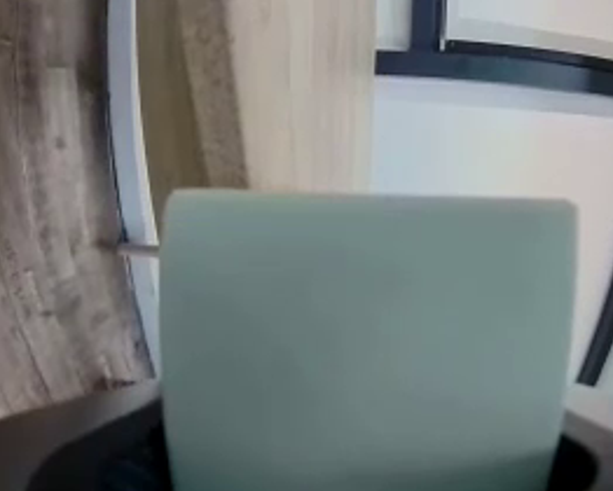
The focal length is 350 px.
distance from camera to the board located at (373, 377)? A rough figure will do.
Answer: about 7 cm
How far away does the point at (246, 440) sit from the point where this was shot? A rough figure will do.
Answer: about 7 cm
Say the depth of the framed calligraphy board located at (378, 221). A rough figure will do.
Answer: framed calligraphy board not visible
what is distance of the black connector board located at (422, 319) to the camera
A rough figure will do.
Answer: not visible
